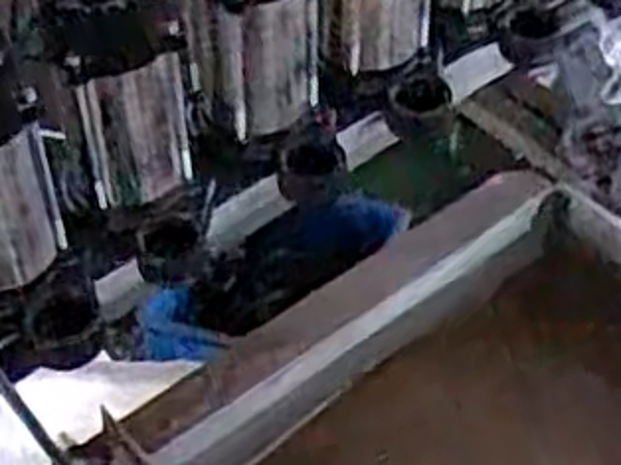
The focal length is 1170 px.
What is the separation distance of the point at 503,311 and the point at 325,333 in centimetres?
14.7

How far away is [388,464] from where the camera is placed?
0.927 meters

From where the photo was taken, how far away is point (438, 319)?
94.7 centimetres

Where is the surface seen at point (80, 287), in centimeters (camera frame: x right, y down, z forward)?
(-17.1, 4.1, 86.1)

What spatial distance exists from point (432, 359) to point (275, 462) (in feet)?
0.488

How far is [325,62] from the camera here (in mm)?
958

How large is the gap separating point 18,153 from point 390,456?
37.7cm

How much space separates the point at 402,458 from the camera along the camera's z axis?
92.7 centimetres

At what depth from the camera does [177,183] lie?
909mm

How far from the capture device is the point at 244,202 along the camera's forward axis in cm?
96.3

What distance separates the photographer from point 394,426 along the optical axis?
92.8 centimetres

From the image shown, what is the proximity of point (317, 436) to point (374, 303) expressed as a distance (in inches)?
4.52

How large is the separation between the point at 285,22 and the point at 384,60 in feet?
0.407

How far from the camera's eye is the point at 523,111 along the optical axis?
1.832m

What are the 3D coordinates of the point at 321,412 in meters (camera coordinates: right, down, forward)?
(0.008, 0.142, 0.924)

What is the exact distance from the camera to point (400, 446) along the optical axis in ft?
3.043

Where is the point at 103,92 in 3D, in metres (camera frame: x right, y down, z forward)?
(-0.147, -0.100, 0.825)

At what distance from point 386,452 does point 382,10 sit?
0.357m
